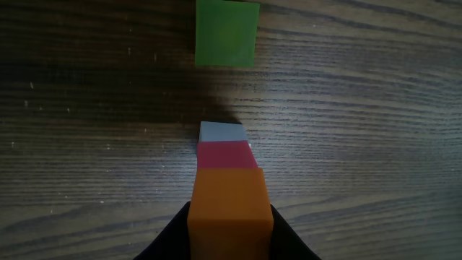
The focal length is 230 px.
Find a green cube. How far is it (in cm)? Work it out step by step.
Position in the image: (227, 32)
Edge pixels: (196, 32), (256, 34)
Span in the image = sqrt((256 - 196)**2 + (34 - 32)**2) = 60 px
True span ~ 2.5 cm
Depth = focal length * true span / span in the image = 230 * 2.5 / 60 = 9.6 cm
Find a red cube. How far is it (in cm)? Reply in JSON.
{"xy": [225, 154], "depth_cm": 10.4}
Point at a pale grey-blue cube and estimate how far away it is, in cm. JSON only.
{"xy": [221, 131], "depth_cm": 13.0}
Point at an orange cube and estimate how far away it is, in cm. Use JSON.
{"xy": [231, 206], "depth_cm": 7.6}
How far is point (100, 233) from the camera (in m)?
0.163
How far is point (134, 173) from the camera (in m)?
0.147
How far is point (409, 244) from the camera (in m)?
0.212
